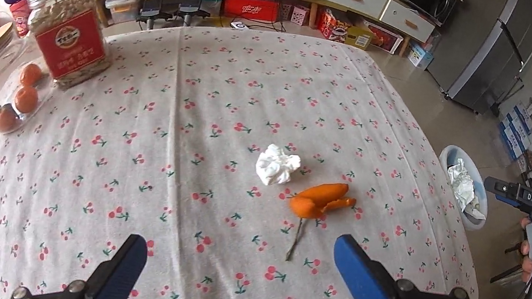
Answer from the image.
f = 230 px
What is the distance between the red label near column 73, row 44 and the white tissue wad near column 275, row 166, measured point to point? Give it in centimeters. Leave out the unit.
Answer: 27.8
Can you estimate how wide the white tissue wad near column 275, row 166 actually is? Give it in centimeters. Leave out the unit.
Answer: 3.2
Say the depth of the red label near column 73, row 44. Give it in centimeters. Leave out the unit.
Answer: 19.3
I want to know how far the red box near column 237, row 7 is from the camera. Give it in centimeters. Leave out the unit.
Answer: 92.9
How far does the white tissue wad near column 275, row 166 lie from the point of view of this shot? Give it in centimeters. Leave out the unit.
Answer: 20.3
